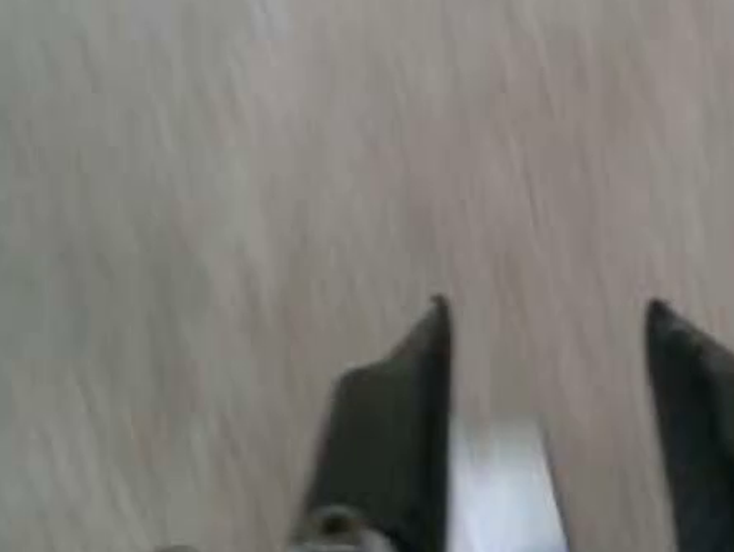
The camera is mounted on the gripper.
**Tell me: the spot at 233,145 or the spot at 681,283, which is nearer the camera? Answer in JSON.**
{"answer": "spot at 681,283"}

**Please determine how far apart the spot at 123,507 and the spot at 233,145 are. Answer in metres. Answer in JSON.**
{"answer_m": 0.08}

**please estimate depth for the spot at 123,507
Answer in metres. Answer in JSON.**
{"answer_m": 0.23}

